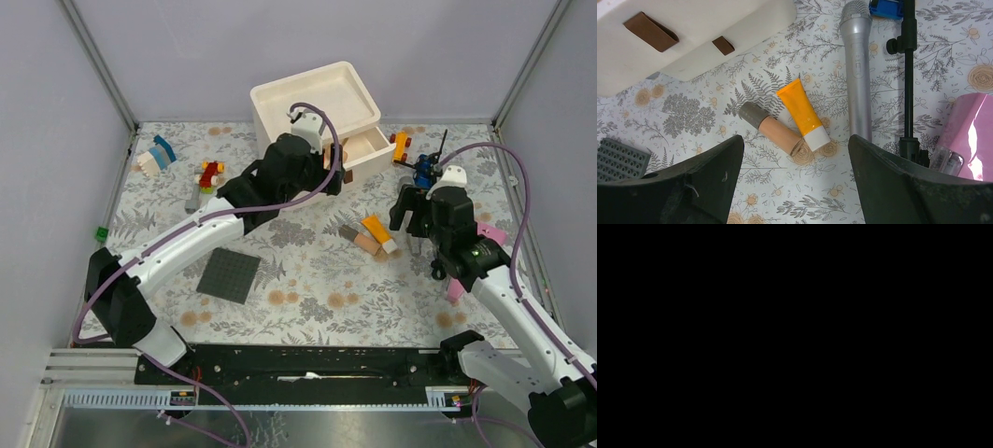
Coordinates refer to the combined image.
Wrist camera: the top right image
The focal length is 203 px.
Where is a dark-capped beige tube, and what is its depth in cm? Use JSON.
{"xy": [772, 128], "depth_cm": 31.4}
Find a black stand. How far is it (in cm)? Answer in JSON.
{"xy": [907, 70], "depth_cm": 26.1}
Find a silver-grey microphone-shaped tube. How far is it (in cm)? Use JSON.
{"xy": [857, 70], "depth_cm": 28.8}
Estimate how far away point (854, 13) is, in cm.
29.2
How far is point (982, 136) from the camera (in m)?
0.20
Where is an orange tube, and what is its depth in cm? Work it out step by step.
Pixel: (803, 112)
Edges: (787, 85), (822, 146)
Span in pixels = √((822 - 787)² + (146 - 85)²) = 70 px
Real span ≈ 11.8 cm
Depth = focal length × real span / span in pixels = 203 × 11.8 / 70 = 34.2 cm
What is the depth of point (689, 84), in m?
0.40
